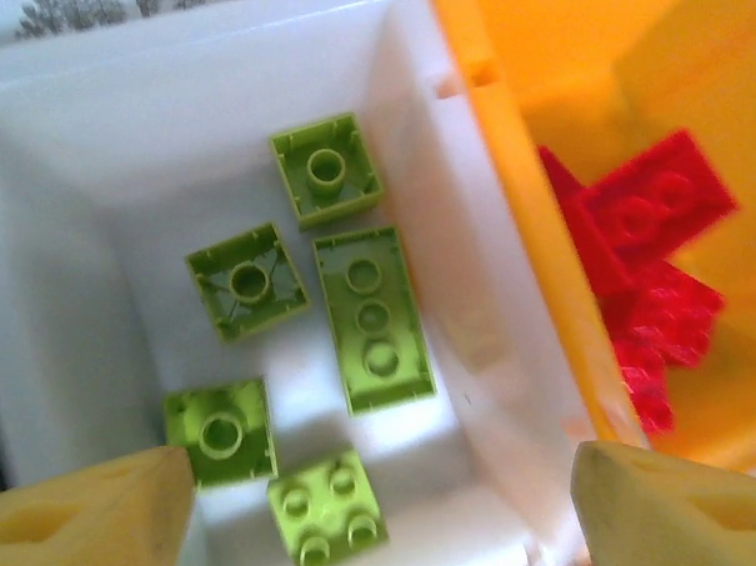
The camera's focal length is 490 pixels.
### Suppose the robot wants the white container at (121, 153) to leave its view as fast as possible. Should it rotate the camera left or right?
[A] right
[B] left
A

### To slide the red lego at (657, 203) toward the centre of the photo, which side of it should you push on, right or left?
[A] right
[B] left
A

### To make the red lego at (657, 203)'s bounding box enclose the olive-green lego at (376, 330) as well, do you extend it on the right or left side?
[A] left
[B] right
A

